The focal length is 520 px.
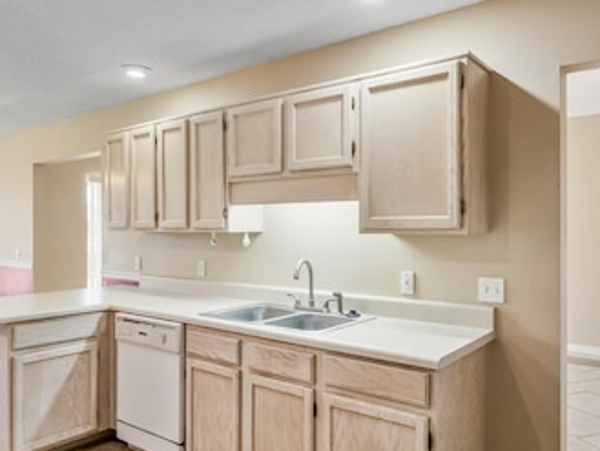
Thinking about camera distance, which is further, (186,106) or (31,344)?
(186,106)

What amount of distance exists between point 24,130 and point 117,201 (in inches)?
95.0

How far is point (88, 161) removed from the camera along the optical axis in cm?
612

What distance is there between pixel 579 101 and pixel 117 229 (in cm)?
456

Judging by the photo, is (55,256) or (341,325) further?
(55,256)

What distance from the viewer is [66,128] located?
5.06m

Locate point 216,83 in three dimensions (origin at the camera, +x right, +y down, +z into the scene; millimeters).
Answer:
(-611, -1044, 3798)

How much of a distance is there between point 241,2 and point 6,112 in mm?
3284

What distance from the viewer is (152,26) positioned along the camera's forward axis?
2874 mm

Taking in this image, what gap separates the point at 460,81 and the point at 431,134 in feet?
0.84

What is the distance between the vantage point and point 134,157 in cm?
388

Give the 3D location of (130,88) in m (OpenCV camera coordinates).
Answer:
(-1.33, -1.08, 4.08)

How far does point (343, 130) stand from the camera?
263 centimetres

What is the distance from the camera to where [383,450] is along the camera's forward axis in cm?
215

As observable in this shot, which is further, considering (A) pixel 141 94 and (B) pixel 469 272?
(A) pixel 141 94

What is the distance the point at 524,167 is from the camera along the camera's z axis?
93.4 inches

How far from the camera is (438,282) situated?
267 cm

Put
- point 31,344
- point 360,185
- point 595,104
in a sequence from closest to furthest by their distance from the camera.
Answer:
point 360,185 < point 31,344 < point 595,104

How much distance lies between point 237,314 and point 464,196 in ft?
5.12

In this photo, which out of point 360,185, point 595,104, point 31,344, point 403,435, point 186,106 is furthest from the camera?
point 595,104

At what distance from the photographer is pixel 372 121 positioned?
2.50 m

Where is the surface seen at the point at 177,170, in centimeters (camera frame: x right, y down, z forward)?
(-82, -37, 352)

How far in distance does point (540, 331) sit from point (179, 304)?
213 centimetres
